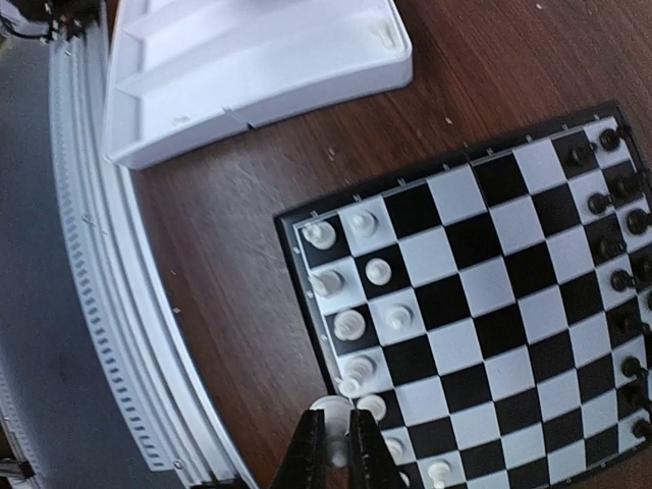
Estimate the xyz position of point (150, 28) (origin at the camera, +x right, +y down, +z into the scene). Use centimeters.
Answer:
(-19.6, -23.2, 29.0)

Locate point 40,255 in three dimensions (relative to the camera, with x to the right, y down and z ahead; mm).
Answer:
(-375, 17, 336)

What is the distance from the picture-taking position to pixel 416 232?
220 millimetres

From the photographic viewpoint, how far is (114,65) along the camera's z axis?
27.1cm

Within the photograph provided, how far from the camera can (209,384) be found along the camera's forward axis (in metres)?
0.271

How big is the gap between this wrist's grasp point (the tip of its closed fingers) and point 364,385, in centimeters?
13.7

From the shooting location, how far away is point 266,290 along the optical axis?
0.260m

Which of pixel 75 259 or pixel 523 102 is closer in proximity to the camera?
pixel 523 102

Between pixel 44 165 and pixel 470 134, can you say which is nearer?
pixel 470 134

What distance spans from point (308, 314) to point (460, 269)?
0.107 metres

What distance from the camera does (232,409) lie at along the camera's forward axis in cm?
26.5

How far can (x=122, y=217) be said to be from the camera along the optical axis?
0.300m

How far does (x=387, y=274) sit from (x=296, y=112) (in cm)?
14.3

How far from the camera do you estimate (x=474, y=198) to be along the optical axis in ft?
0.696

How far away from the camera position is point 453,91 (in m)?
0.233

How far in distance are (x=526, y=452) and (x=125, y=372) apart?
1.199 feet

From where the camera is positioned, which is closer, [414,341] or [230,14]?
[414,341]

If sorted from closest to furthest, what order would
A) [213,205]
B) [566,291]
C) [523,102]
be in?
[566,291] → [523,102] → [213,205]

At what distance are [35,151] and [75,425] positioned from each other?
0.377 m

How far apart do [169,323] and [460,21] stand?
0.362 meters

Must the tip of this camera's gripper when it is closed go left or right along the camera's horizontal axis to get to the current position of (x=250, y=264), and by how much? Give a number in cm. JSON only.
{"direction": "left", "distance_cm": 6.5}

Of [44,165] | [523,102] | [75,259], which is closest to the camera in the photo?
[523,102]

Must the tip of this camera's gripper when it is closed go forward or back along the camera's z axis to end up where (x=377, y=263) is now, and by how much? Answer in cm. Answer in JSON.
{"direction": "forward", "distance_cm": 12.9}

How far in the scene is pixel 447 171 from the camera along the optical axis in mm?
217

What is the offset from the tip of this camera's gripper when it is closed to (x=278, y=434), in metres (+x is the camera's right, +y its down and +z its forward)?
(-0.045, 0.104, 0.162)

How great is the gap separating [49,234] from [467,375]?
1.537ft

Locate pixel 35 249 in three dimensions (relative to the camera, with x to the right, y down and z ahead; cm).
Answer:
(-39.0, 0.9, 34.0)
